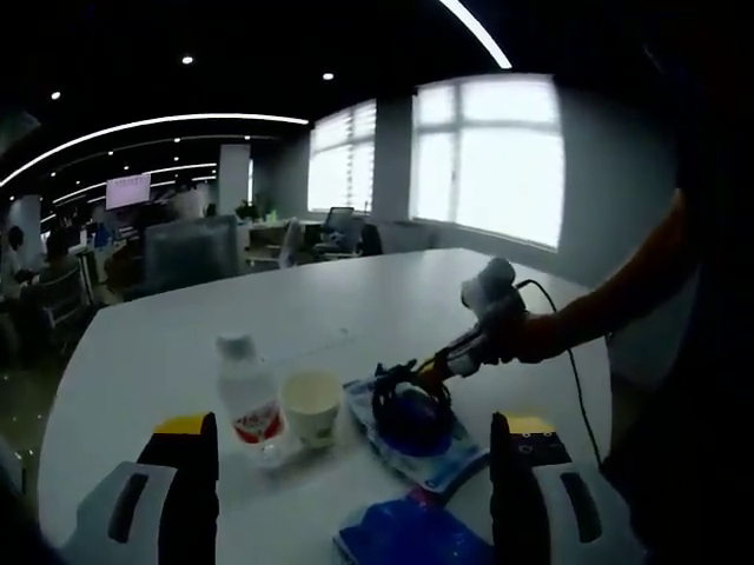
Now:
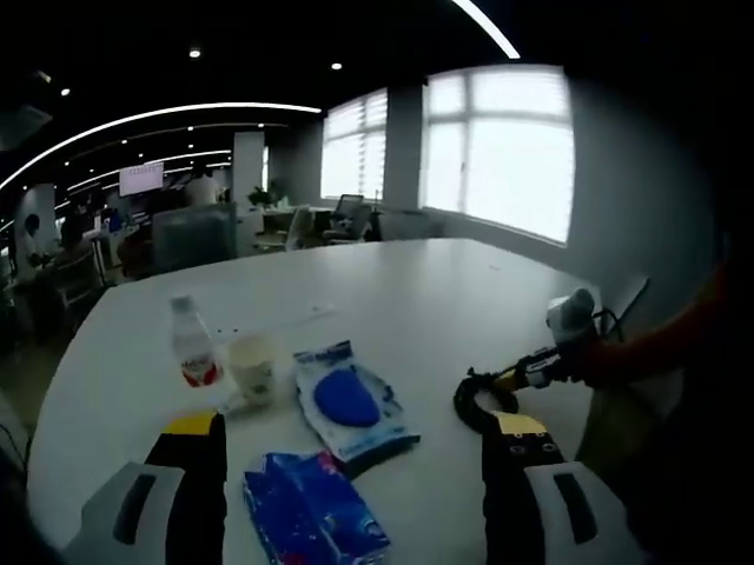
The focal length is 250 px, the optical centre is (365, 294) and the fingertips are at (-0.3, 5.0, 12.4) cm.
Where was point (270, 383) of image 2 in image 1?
[334, 424]
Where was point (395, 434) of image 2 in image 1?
[473, 455]
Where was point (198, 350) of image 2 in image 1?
[259, 400]
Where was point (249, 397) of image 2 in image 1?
[308, 441]
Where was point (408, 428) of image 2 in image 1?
[480, 446]
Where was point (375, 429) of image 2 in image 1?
[450, 454]
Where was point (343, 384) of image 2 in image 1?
[407, 413]
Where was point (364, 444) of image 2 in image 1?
[449, 471]
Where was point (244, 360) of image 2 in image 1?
[307, 405]
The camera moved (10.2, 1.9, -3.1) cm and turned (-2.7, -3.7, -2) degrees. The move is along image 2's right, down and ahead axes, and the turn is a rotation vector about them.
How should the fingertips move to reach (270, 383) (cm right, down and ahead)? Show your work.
Match in image 1: (334, 424)
Lens distortion: too large to triangulate
Depth by eye: about 30.2 cm
Right of the camera: about -12.7 cm
Down from the camera: about 11.9 cm
Offset = (right, down, depth) - fingertips = (-12.7, 11.9, 30.2) - (-0.3, 5.0, 12.4) = (-12.4, 6.9, 17.8) cm
Would closing now pinch that exact spot? no
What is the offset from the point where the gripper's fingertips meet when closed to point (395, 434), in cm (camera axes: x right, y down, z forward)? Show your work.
Match in image 1: (473, 455)
Lens distortion: too large to triangulate
Depth by eye: about 26.5 cm
Right of the camera: about 3.6 cm
Down from the camera: about 16.9 cm
Offset = (right, down, depth) - fingertips = (3.6, 16.9, 26.5) - (-0.3, 5.0, 12.4) = (3.9, 11.9, 14.1) cm
Would closing now pinch that exact spot? no
